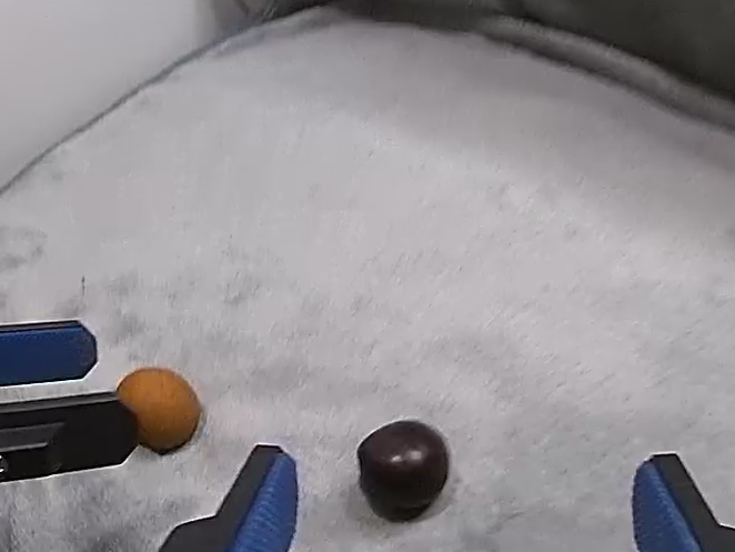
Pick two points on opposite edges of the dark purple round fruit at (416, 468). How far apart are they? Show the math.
Physical span ≈ 2.3 cm
Endpoints: (359, 473), (449, 466)
Span in pixels = sqrt((449 - 359)^2 + (473 - 466)^2) = 90 px
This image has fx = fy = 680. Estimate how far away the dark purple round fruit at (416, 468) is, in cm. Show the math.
Distance = focal length * physical span / span in pixels = 680 * 2.3 / 90 = 17.4 cm
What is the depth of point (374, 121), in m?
0.310
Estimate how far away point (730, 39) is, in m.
0.250
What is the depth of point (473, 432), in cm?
18.7
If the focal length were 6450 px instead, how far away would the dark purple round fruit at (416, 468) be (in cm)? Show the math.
Distance = focal length * physical span / span in pixels = 6450 * 2.3 / 90 = 164.8 cm
